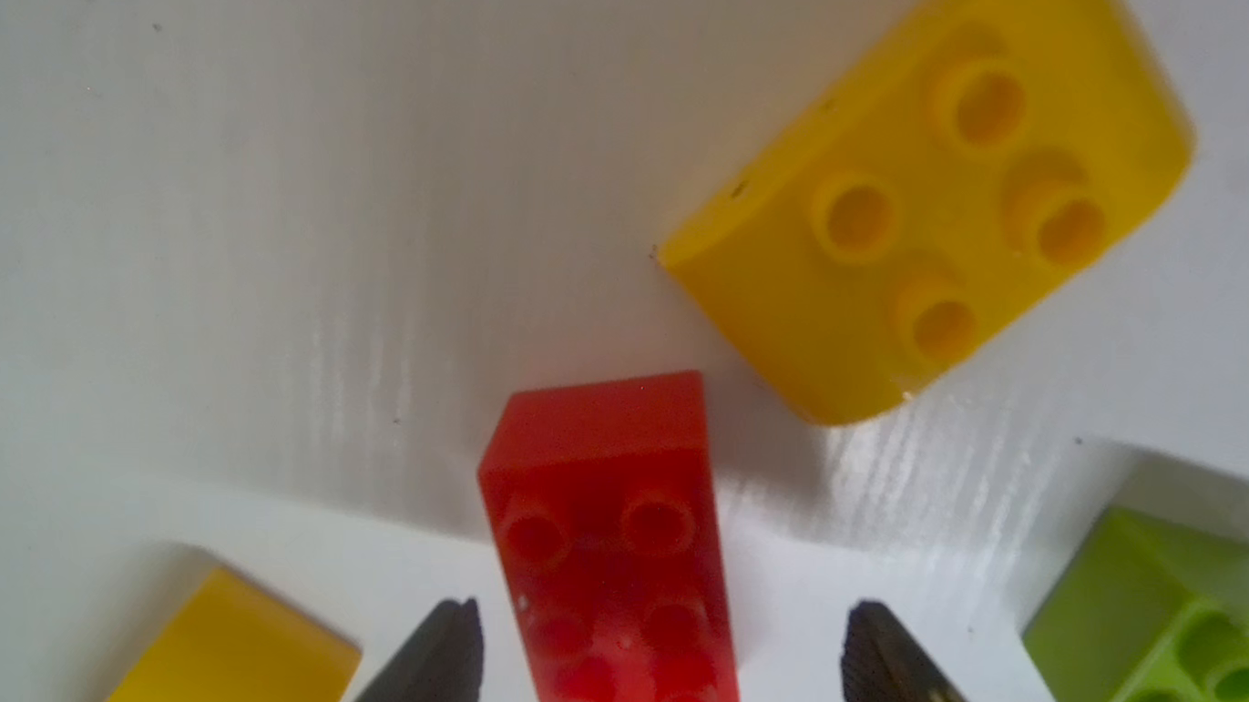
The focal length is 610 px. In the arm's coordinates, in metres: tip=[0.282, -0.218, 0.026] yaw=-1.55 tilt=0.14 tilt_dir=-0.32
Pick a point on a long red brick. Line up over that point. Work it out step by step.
Long red brick: at (609, 596)
Where the gripper would land: (663, 634)
Error right in the image ≈ -0.007 m
Error up in the image ≈ 0.015 m
Image right, in the arm's axes = (cos(yaw), sin(yaw)) = (cos(-1.55), sin(-1.55)) = (0.021, -1.000)
Image up, in the arm's axes = (-sin(yaw), cos(yaw)) = (1.000, 0.021)
Move = error right × image right + error up × image up = -0.007 × (0.021, -1.000) + 0.015 × (1.000, 0.021) = (0.015, 0.007) m
New position = tip + move = (0.282, -0.218) + (0.015, 0.007) = (0.297, -0.211) m
Distance to move = √(0.015² + 0.007²) = 0.017 m
Lined up before moving (within 0.02 m)? 0.017 < 0.02, so yes
